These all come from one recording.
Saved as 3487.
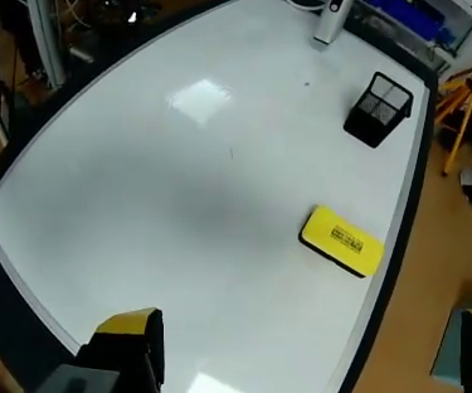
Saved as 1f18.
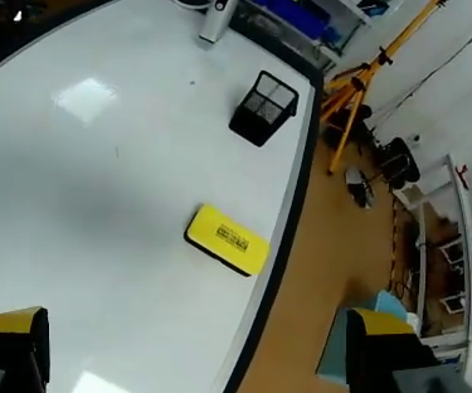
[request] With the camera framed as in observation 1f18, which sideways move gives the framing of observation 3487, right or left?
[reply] left
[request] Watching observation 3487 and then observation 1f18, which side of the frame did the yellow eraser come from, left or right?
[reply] right
